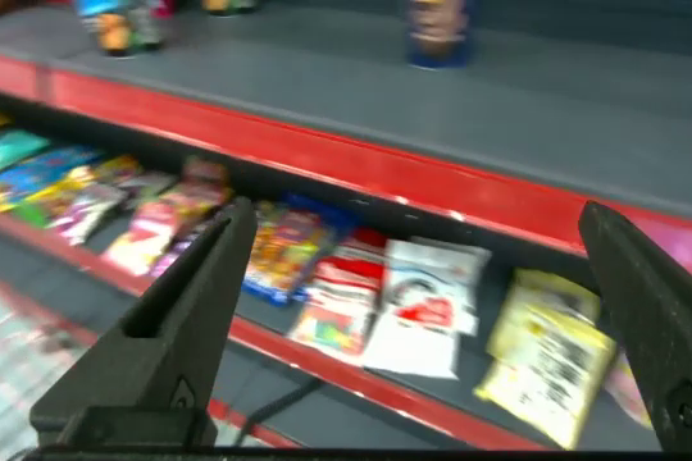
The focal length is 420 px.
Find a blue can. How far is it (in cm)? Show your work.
Pixel: (438, 31)
Opposite edges: (409, 34), (469, 34)
Apparent size = 469 - 409 = 60 px
Real size ~ 5.9 cm
Distance = focal length * real size / apparent size = 420 * 5.9 / 60 = 41.3 cm
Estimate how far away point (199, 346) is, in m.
0.089
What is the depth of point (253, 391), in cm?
102.5
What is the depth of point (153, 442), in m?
0.062
